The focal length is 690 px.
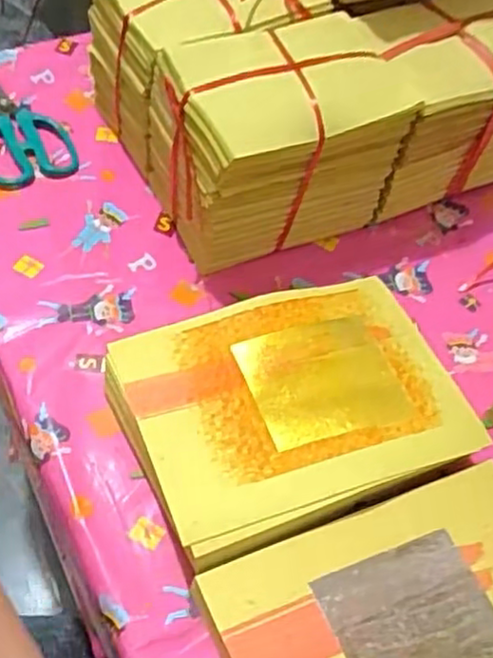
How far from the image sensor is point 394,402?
0.494 m

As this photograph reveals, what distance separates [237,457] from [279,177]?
209mm

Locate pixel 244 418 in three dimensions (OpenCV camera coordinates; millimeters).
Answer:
(-3, 62, 467)

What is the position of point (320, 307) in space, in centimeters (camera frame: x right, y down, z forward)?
(5.2, -1.3, 53.2)

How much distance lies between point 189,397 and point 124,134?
0.935 ft

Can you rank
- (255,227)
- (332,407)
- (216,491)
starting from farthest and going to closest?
(255,227)
(332,407)
(216,491)

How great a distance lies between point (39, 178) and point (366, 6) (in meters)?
0.300

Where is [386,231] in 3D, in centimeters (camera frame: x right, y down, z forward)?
(12.0, -8.2, 65.2)

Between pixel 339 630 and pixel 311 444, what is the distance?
4.69 inches

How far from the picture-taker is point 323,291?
54.3cm

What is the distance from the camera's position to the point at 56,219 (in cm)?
59.4

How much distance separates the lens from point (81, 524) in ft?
1.466

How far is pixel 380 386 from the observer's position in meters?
0.499

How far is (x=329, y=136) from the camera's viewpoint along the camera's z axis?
526mm

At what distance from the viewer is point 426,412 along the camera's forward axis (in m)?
0.493

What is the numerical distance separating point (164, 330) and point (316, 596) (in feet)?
0.692

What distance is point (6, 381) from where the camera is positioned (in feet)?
1.658

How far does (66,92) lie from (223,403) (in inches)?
15.31

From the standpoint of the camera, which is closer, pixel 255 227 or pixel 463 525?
pixel 463 525

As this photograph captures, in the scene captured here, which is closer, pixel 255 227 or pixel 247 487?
pixel 247 487

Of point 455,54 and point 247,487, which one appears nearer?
point 247,487

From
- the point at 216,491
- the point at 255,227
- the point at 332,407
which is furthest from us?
the point at 255,227

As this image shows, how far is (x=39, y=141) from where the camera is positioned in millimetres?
639
